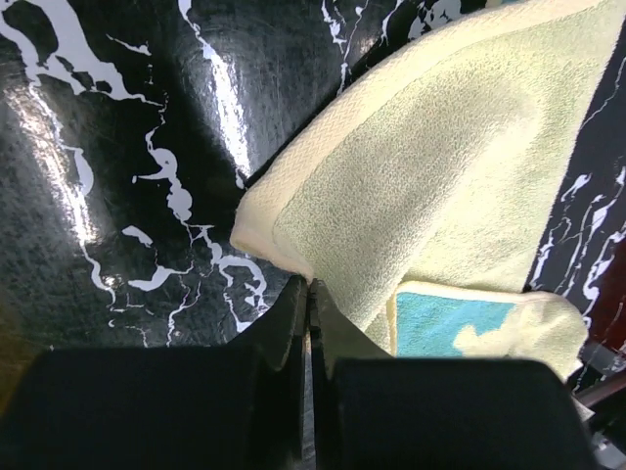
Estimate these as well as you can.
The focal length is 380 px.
Of the two, the spot at pixel (116, 77) and the spot at pixel (582, 286), which one is farther back?
the spot at pixel (582, 286)
Depth estimate for the spot at pixel (373, 124), please. Answer in cm.
approx. 14.9 centimeters
What's nearer the camera in this picture, the spot at pixel (452, 348) or the spot at pixel (457, 106)?
the spot at pixel (457, 106)
